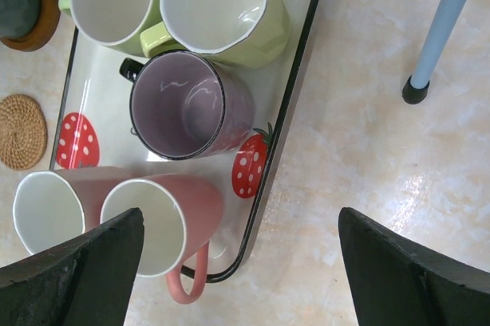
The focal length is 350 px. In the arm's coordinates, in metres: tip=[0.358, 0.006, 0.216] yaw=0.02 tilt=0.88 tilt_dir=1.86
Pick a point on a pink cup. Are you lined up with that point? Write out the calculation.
Pink cup: at (167, 221)
Spot straight below the gripper: (306, 182)
Offset right in the image ≈ -0.110 m
Offset up in the image ≈ -0.032 m
Image right, in the arm's axes = (cos(yaw), sin(yaw)) = (cos(0.02), sin(0.02)) = (1.000, 0.020)
Image up, in the arm's axes = (-sin(yaw), cos(yaw)) = (-0.020, 1.000)
Move = offset right * image right + offset up * image up = -0.110 * (1.000, 0.020) + (-0.032) * (-0.020, 1.000) = (-0.109, -0.034) m
Target = tip + move = (0.358, 0.006) + (-0.109, -0.034) = (0.249, -0.028) m
Distance to move = sqrt((-0.109)^2 + (-0.034)^2) = 0.114 m
Lined up (within 0.02 m)? 0.114 >= 0.02, so no
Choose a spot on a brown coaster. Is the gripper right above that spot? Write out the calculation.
Brown coaster: at (45, 17)
Spot straight below the gripper: (306, 182)
Offset right in the image ≈ -0.314 m
Offset up in the image ≈ 0.193 m
Image right, in the arm's axes = (cos(yaw), sin(yaw)) = (cos(0.02), sin(0.02)) = (1.000, 0.020)
Image up, in the arm's axes = (-sin(yaw), cos(yaw)) = (-0.020, 1.000)
Move = offset right * image right + offset up * image up = -0.314 * (1.000, 0.020) + 0.193 * (-0.020, 1.000) = (-0.318, 0.187) m
Target = tip + move = (0.358, 0.006) + (-0.318, 0.187) = (0.040, 0.193) m
Distance to move = sqrt((-0.318)^2 + 0.187^2) = 0.369 m
Lined up (within 0.02 m)? 0.369 >= 0.02, so no
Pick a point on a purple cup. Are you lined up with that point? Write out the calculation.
Purple cup: at (183, 105)
Spot straight below the gripper: (306, 182)
Offset right in the image ≈ -0.124 m
Offset up in the image ≈ 0.079 m
Image right, in the arm's axes = (cos(yaw), sin(yaw)) = (cos(0.02), sin(0.02)) = (1.000, 0.020)
Image up, in the arm's axes = (-sin(yaw), cos(yaw)) = (-0.020, 1.000)
Move = offset right * image right + offset up * image up = -0.124 * (1.000, 0.020) + 0.079 * (-0.020, 1.000) = (-0.126, 0.077) m
Target = tip + move = (0.358, 0.006) + (-0.126, 0.077) = (0.232, 0.083) m
Distance to move = sqrt((-0.126)^2 + 0.077^2) = 0.148 m
Lined up (within 0.02 m)? 0.148 >= 0.02, so no
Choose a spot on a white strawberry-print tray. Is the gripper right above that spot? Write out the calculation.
White strawberry-print tray: at (91, 93)
Spot straight below the gripper: (306, 182)
Offset right in the image ≈ -0.256 m
Offset up in the image ≈ 0.100 m
Image right, in the arm's axes = (cos(yaw), sin(yaw)) = (cos(0.02), sin(0.02)) = (1.000, 0.020)
Image up, in the arm's axes = (-sin(yaw), cos(yaw)) = (-0.020, 1.000)
Move = offset right * image right + offset up * image up = -0.256 * (1.000, 0.020) + 0.100 * (-0.020, 1.000) = (-0.258, 0.095) m
Target = tip + move = (0.358, 0.006) + (-0.258, 0.095) = (0.100, 0.101) m
Distance to move = sqrt((-0.258)^2 + 0.095^2) = 0.275 m
Lined up (within 0.02 m)? 0.275 >= 0.02, so no
